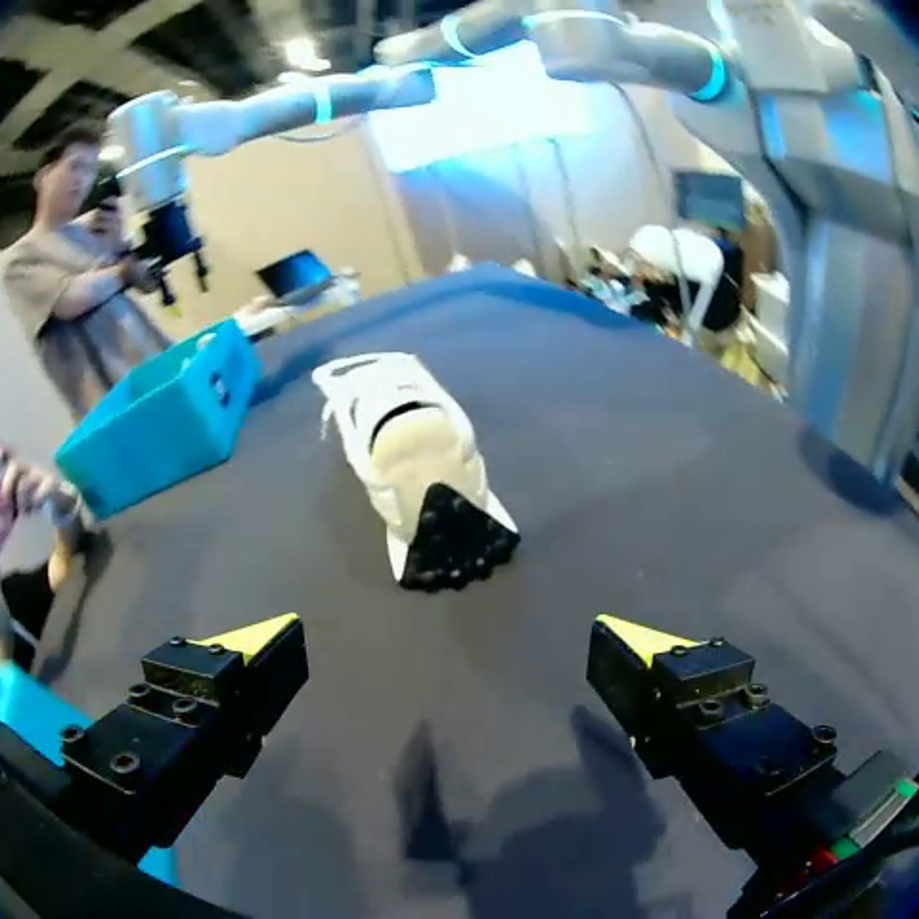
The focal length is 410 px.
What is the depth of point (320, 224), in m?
2.005
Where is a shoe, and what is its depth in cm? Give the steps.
Position in the image: (410, 454)
Edges: (364, 489), (475, 436)
Size in the image = sqrt((475 - 364)^2 + (489 - 436)^2) = 123 px
Physical size ≈ 7.4 cm
Distance = focal length * physical size / size in the image = 410 * 7.4 / 123 = 24.7 cm
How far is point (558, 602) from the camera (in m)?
0.244
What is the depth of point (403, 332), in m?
0.724
